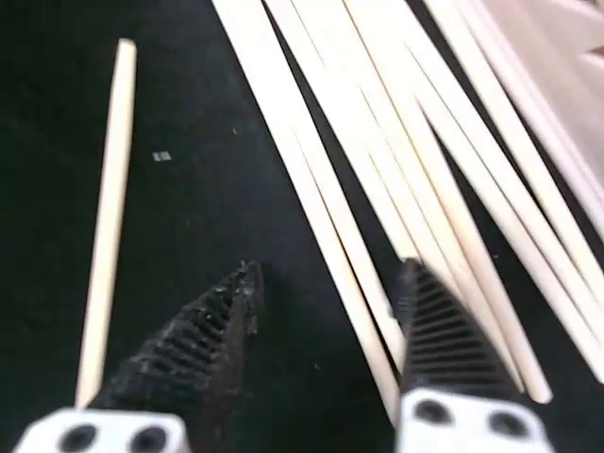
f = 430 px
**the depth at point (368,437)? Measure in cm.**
I'd say 13.5 cm.

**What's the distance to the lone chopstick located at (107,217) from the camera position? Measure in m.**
Close to 0.119 m.

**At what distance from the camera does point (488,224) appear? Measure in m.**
Depth: 0.128 m.

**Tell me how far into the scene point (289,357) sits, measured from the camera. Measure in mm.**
Depth: 129 mm.

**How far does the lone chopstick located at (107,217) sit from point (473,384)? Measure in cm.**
Around 9.9 cm, point to point.

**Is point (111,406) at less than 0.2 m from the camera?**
yes

